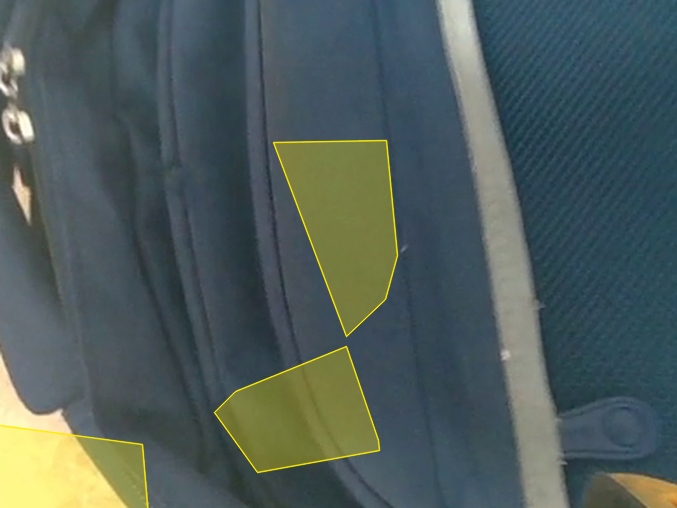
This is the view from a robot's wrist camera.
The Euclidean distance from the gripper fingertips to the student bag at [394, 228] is 8.6cm.
